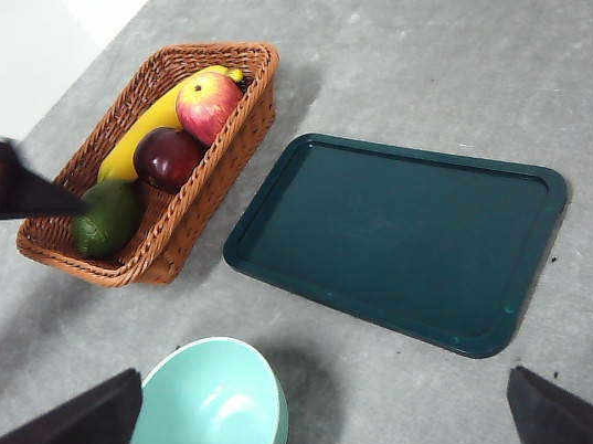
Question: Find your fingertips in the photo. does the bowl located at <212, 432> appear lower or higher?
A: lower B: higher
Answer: A

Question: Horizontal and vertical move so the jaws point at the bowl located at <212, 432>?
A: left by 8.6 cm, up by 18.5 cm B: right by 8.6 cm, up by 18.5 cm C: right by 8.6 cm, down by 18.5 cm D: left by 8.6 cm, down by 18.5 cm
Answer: D

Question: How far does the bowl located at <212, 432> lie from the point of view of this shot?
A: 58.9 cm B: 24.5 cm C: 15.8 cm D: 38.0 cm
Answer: D

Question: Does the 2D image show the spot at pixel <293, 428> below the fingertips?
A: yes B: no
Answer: A

